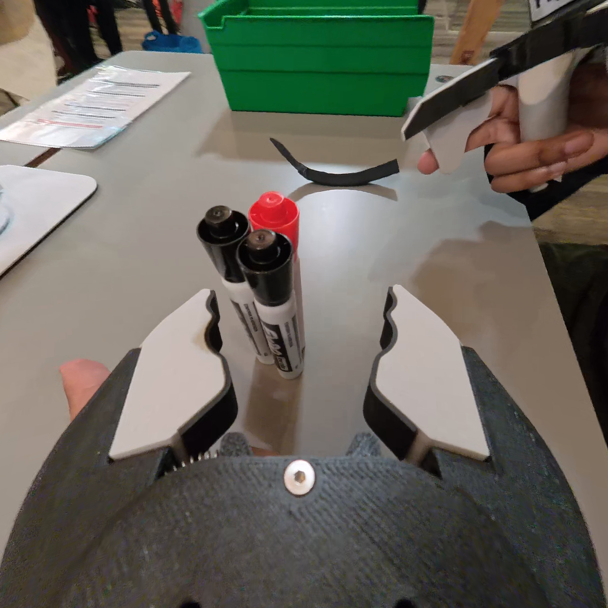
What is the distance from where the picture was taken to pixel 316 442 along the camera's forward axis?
154 mm

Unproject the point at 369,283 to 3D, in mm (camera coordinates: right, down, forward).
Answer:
(56, -18, 217)

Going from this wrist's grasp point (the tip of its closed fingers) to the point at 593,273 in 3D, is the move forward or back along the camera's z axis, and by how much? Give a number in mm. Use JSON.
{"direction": "forward", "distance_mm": 136}

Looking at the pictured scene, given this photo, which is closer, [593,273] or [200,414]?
[200,414]

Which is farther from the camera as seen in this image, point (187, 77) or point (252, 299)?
point (187, 77)

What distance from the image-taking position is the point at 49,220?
0.871 ft

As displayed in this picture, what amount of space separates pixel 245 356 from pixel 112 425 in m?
0.122

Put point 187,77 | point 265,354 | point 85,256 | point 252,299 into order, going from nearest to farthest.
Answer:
point 252,299
point 265,354
point 85,256
point 187,77

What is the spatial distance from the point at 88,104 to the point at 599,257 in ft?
2.512

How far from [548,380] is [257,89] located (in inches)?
18.60

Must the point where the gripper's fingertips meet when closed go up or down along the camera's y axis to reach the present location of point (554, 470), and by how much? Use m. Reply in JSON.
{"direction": "down", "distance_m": 0.045}

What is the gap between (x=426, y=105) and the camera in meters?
0.168

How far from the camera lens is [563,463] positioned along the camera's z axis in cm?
14.5

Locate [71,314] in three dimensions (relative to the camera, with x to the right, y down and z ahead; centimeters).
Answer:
(-18.9, 0.9, 20.7)

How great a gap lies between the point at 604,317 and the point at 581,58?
0.736 ft

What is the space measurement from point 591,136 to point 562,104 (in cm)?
3.1

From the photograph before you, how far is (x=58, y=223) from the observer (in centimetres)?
26.6

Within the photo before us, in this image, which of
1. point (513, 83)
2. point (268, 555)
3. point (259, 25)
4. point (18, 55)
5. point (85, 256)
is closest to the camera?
point (268, 555)

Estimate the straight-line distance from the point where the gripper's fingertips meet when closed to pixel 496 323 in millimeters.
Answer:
157

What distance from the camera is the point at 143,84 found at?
469 millimetres

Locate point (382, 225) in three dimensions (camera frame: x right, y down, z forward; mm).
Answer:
(78, -78, 254)

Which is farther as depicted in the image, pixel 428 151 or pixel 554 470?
pixel 428 151

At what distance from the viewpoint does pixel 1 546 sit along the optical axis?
0.434 ft

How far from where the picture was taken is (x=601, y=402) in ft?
0.700

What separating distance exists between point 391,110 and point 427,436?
44.7cm

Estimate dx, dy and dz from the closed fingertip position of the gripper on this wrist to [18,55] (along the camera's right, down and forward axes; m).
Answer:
(-1.793, -1.549, 1.457)

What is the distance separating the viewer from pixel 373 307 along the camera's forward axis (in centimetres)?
20.4
